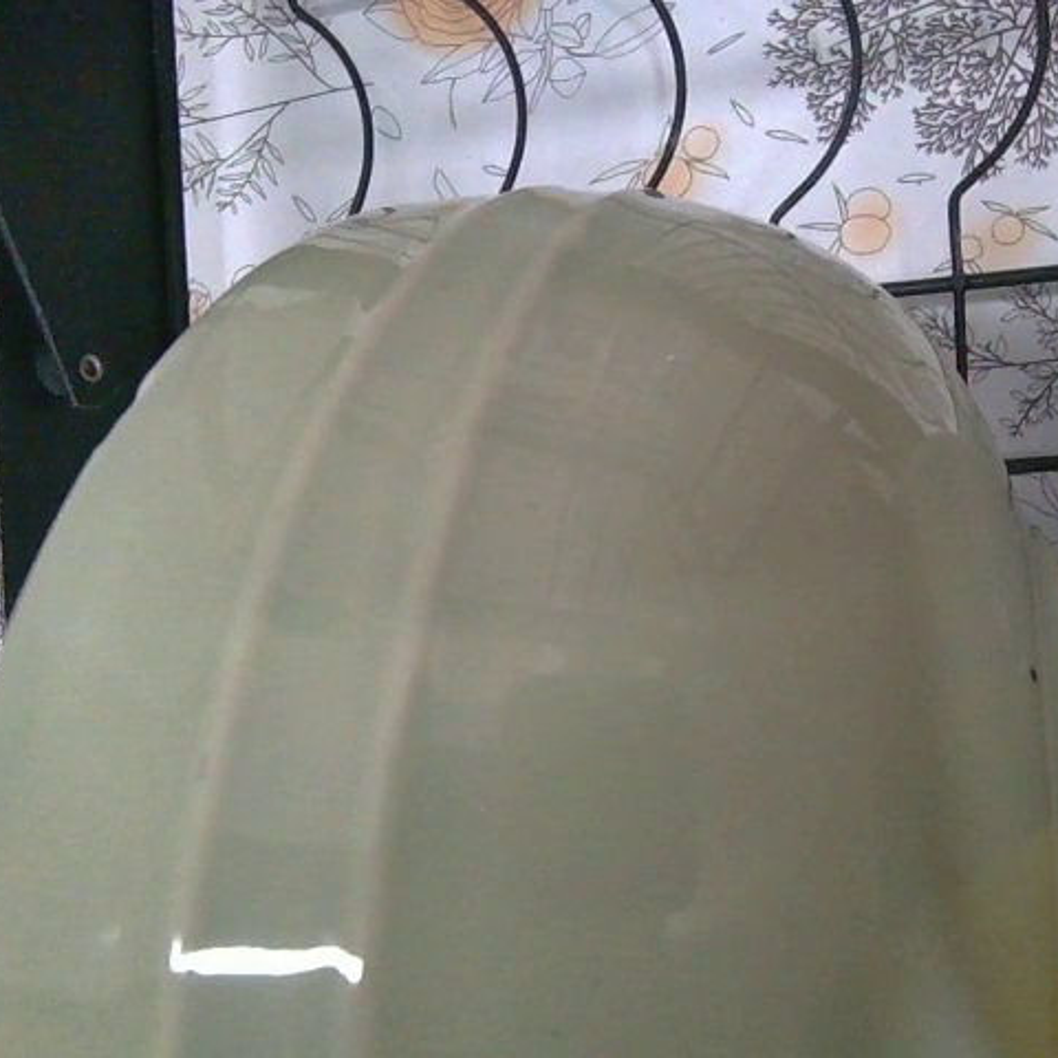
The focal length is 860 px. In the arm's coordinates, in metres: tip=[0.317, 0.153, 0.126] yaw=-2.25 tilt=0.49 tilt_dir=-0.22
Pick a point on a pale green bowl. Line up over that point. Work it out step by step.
Pale green bowl: at (534, 640)
Going straight down, the gripper lands at: (742, 677)
Offset right in the image ≈ 0.002 m
Offset up in the image ≈ 0.027 m
Image right, in the arm's axes = (cos(yaw), sin(yaw)) = (cos(-2.25), sin(-2.25)) = (-0.628, -0.778)
Image up, in the arm's axes = (-sin(yaw), cos(yaw)) = (0.778, -0.628)
Move = offset right · image right + offset up · image up = 0.002 · (-0.628, -0.778) + 0.027 · (0.778, -0.628) = (0.020, -0.019) m
Goal = tip + move = (0.317, 0.153) + (0.020, -0.019) = (0.337, 0.134) m
Length of the move = √(0.020² + (-0.019)²) = 0.028 m
Lined up before moving (within 0.02 m)? 0.028 ≥ 0.02, so no
